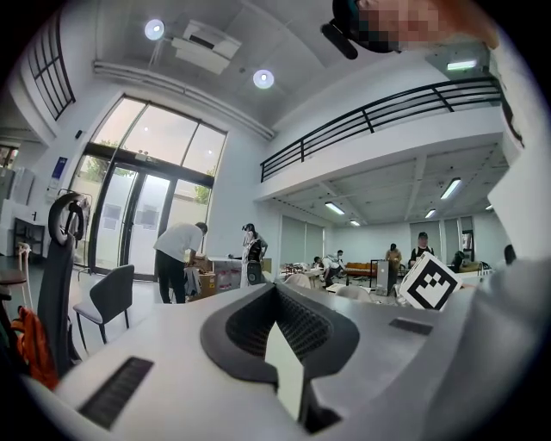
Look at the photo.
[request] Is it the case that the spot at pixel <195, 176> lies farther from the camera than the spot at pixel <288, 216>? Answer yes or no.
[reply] no
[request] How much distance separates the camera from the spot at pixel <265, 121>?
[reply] about 3.91 m
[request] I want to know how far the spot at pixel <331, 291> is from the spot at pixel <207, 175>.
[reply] about 3.86 m
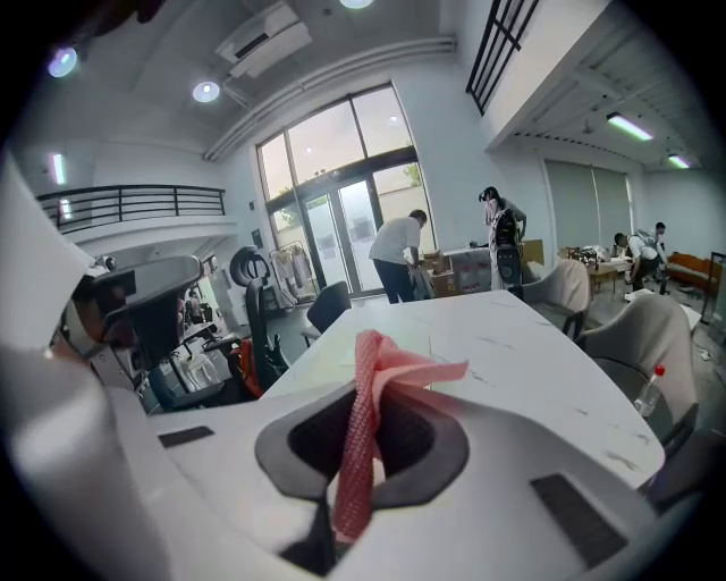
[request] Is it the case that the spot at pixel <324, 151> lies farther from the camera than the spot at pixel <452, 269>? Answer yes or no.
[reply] yes
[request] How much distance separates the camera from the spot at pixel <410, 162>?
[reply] about 2.74 m
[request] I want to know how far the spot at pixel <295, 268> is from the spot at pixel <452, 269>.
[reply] about 2.97 m
